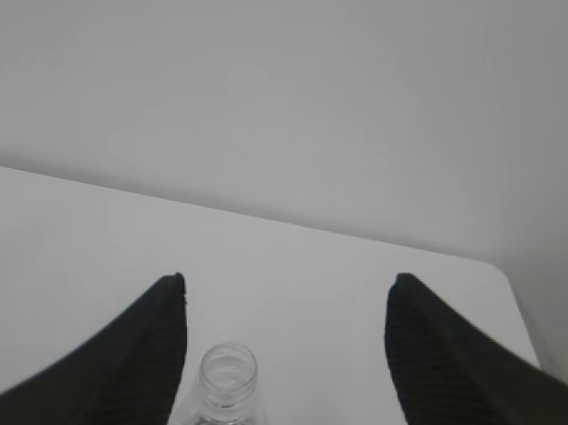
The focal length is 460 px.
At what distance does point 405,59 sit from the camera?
44.7 cm

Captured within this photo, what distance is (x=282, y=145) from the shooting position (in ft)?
1.77

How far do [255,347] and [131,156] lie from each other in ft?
0.99

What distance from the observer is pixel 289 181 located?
57.3 cm

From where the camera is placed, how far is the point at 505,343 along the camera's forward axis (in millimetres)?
489

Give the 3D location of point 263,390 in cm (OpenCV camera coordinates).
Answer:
(-1.8, 15.6, 41.1)

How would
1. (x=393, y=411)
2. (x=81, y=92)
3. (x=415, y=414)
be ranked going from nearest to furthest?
(x=415, y=414) < (x=393, y=411) < (x=81, y=92)

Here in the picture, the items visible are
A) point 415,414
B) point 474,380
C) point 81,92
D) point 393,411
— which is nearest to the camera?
point 474,380

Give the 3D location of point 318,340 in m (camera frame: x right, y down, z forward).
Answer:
(0.034, 0.127, 0.460)

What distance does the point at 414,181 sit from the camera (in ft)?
1.78

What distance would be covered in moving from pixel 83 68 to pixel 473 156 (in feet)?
1.47

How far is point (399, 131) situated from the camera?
1.641ft

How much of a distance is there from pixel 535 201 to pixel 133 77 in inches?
18.81

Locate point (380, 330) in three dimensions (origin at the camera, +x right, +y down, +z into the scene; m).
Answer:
(0.100, 0.122, 0.480)

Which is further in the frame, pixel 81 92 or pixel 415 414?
pixel 81 92

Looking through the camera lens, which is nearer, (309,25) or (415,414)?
(415,414)

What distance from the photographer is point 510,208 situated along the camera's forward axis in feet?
1.77

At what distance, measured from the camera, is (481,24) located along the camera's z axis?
41.4cm

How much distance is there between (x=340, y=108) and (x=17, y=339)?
0.38m

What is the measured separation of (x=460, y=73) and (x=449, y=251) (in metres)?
0.24

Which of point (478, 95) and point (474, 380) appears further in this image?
point (478, 95)

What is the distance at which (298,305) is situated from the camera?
19.43 inches

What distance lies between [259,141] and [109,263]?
0.22 m
